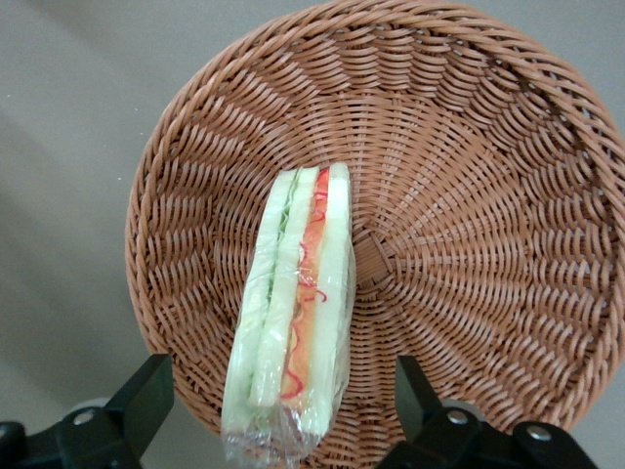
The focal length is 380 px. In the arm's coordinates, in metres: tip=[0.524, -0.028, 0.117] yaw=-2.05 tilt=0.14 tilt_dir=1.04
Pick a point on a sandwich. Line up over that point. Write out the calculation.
Sandwich: pixel (289, 318)
Going straight down, the gripper lands at: (289, 355)
Gap right in the image ≈ -0.002 m
Gap up in the image ≈ 0.012 m
Image right, in the arm's axes = (cos(yaw), sin(yaw)) = (cos(-2.05), sin(-2.05)) = (-0.461, -0.887)
Image up, in the arm's axes = (-sin(yaw), cos(yaw)) = (0.887, -0.461)
Move = gap right × image right + gap up × image up = -0.002 × (-0.461, -0.887) + 0.012 × (0.887, -0.461) = (0.012, -0.004) m
Goal = tip + move = (0.524, -0.028) + (0.012, -0.004) = (0.536, -0.032) m
Length of the move = √(0.012² + (-0.004)²) = 0.013 m
Lined up before the move (within 0.02 m)? 0.013 < 0.02, so yes
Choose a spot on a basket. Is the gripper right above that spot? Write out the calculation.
Basket: pixel (489, 194)
Going straight down, the gripper lands at: (289, 355)
Gap right in the image ≈ 0.110 m
Gap up in the image ≈ 0.066 m
Image right, in the arm's axes = (cos(yaw), sin(yaw)) = (cos(-2.05), sin(-2.05)) = (-0.461, -0.887)
Image up, in the arm's axes = (-sin(yaw), cos(yaw)) = (0.887, -0.461)
Move = gap right × image right + gap up × image up = 0.110 × (-0.461, -0.887) + 0.066 × (0.887, -0.461) = (0.008, -0.128) m
Goal = tip + move = (0.524, -0.028) + (0.008, -0.128) = (0.532, -0.156) m
Length of the move = √(0.008² + (-0.128)²) = 0.128 m
Lined up (within 0.02 m)? 0.128 ≥ 0.02, so no
